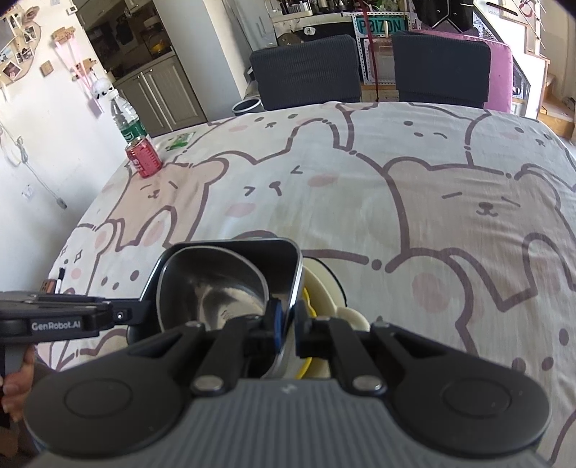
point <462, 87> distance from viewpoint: 72.3 centimeters
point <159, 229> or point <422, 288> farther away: point <159, 229>
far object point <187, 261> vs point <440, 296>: point <440, 296>
